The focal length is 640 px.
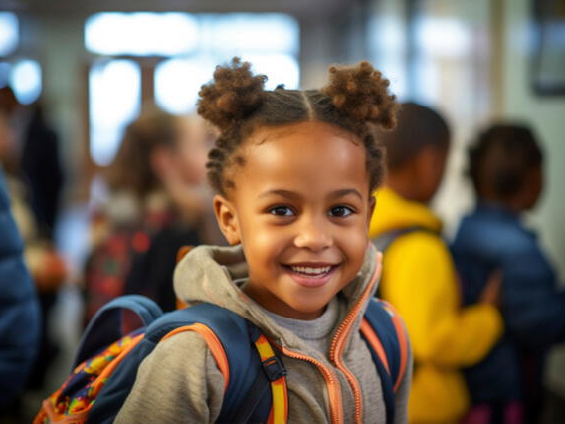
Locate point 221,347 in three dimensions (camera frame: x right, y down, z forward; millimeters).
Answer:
(-86, 190, 896)

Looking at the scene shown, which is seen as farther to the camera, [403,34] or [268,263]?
[403,34]

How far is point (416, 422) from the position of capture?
1851mm

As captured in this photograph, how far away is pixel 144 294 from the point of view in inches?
85.5

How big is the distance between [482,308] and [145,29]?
11705 mm

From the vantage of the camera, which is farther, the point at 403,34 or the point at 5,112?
the point at 403,34

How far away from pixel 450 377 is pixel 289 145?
1.26 m

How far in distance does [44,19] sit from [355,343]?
1315 cm

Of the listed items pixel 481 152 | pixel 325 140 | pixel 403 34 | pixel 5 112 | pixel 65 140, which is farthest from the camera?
pixel 65 140

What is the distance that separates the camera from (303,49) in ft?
41.1

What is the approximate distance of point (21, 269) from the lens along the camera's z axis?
1513 millimetres

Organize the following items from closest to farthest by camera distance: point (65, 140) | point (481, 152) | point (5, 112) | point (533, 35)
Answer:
point (481, 152), point (533, 35), point (5, 112), point (65, 140)

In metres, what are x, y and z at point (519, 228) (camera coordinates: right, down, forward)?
(0.81, 0.06, 2.19)

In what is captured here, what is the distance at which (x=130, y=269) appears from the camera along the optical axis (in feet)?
7.68

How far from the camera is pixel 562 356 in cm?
334

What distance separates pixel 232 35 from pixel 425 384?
11.3m

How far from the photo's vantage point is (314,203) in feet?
3.00

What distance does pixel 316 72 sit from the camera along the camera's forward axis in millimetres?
12094

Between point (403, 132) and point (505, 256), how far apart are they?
568mm

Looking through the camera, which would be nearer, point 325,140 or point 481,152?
point 325,140

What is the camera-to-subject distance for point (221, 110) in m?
0.97

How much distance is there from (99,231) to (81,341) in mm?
1858

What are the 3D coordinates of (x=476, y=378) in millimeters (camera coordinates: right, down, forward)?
(602, 516, 1987)
